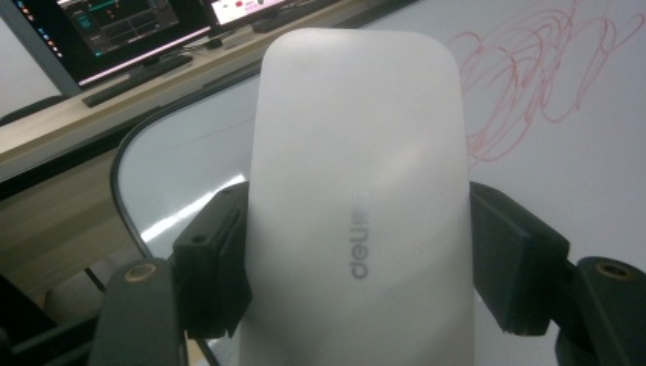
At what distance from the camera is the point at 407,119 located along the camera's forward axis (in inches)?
3.71

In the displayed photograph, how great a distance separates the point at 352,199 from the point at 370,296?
0.084 feet

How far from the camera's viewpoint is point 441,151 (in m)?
0.093

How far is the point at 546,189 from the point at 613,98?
89mm

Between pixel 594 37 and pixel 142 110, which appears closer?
pixel 594 37

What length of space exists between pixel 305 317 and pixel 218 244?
31 millimetres

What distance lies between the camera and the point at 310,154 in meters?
0.092

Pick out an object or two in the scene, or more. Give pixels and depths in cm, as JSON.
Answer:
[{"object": "eraser", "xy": [358, 199], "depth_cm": 8.9}, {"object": "red scribble", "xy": [534, 84], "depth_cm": 20.6}]

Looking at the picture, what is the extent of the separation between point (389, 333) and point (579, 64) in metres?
0.234

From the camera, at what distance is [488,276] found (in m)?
0.081

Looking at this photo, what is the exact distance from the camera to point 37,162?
32.17 inches

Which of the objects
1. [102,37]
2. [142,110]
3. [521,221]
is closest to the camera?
[521,221]

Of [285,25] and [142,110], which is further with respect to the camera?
[285,25]

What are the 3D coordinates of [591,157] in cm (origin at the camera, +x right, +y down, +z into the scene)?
(16.8, -1.5, 20.3)

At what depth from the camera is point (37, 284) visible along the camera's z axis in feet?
4.022

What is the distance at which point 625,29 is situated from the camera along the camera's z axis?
0.744 ft

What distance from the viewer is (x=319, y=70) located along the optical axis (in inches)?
3.88

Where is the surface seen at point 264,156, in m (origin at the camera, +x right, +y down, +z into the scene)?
(-0.016, -0.007, 0.092)
